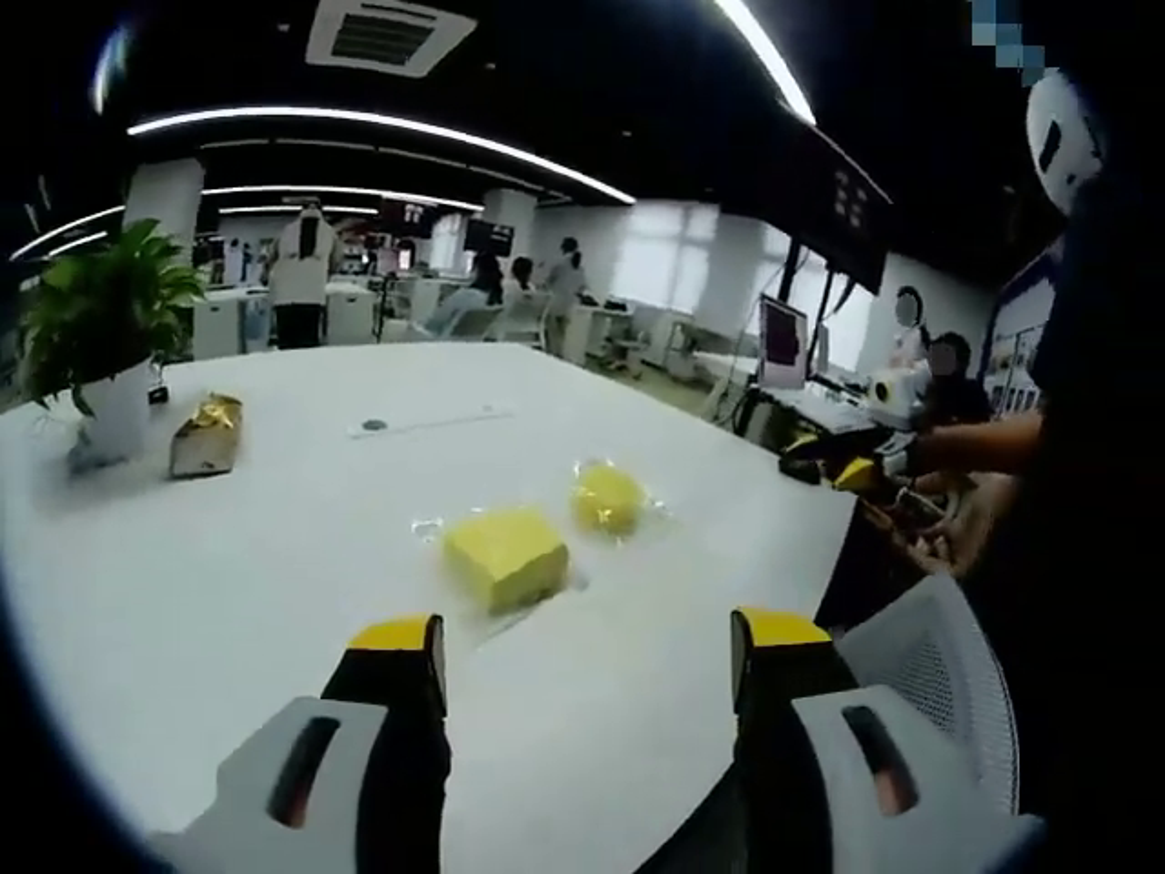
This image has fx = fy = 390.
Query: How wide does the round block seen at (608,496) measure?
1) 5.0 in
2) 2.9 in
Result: 2
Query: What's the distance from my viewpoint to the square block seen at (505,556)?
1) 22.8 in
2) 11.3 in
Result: 2
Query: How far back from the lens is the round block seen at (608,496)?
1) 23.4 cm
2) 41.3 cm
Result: 2
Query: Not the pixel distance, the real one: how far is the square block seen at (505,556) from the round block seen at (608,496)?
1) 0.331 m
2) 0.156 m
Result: 2
